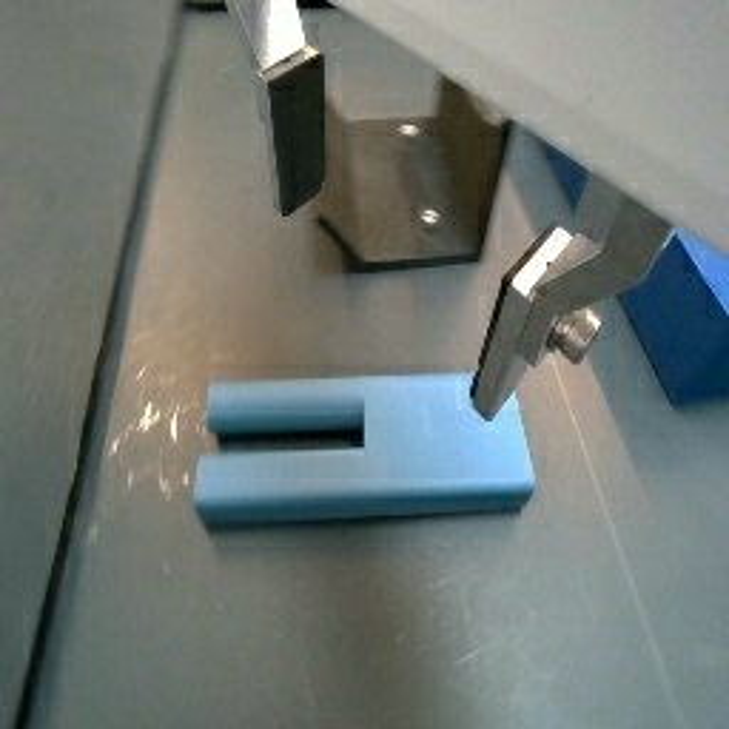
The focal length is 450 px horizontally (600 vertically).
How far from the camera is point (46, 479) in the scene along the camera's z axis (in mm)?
195

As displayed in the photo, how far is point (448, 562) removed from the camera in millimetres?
200

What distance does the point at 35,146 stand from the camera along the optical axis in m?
0.256

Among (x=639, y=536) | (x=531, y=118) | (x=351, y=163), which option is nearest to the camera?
(x=531, y=118)

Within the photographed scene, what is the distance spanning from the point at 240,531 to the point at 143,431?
6.8 centimetres

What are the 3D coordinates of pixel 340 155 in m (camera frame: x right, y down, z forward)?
(-0.011, -0.112, 0.312)

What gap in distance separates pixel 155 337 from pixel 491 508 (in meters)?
0.194

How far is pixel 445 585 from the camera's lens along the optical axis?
0.195 meters

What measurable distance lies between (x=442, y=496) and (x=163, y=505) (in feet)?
0.425

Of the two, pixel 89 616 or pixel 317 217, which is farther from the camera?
pixel 317 217

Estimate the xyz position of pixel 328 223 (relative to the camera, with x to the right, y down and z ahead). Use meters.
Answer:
(-0.015, -0.061, 0.254)

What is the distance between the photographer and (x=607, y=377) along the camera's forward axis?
248mm

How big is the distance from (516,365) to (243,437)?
0.148 meters

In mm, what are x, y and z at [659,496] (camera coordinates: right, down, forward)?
(148, 48, 216)

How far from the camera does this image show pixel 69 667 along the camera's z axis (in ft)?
0.582

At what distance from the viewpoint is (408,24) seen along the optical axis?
72 mm

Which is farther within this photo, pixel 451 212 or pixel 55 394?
pixel 451 212

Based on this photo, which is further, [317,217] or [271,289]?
[271,289]

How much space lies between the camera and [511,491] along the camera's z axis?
19.8 centimetres

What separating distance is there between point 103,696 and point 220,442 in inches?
3.58

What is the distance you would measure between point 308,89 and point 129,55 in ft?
0.928

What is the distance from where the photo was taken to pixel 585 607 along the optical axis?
0.192 meters

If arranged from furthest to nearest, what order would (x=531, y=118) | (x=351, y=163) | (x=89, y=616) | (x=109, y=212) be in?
(x=351, y=163), (x=109, y=212), (x=89, y=616), (x=531, y=118)
